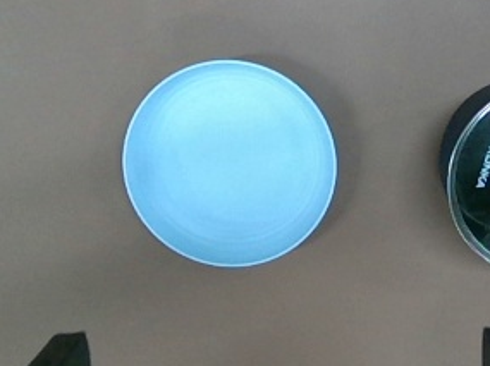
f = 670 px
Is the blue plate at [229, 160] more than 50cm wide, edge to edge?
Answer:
No.
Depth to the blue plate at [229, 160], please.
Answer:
It's 644mm away.
